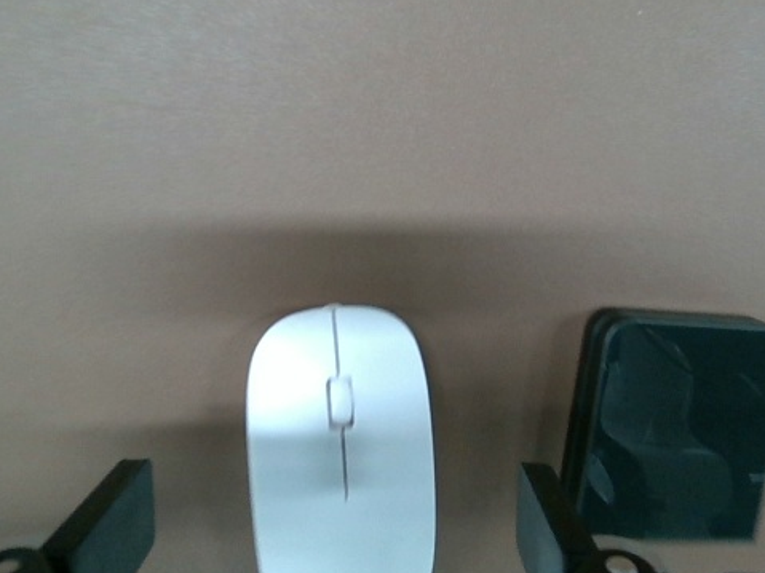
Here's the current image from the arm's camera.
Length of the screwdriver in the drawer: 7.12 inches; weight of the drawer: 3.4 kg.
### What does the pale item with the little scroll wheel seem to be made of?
Smooth plastic

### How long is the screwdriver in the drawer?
7.12 inches

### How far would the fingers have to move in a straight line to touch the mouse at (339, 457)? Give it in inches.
0.8

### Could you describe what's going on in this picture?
A white computer mouse lies on a plain brownish surface, with soft shadows falling around it. To its right is a dark, glossy object with rounded corners that reflects its surroundings. Two dark gripper fingers poke in from the bottom of the view.

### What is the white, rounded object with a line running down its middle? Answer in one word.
Mouse

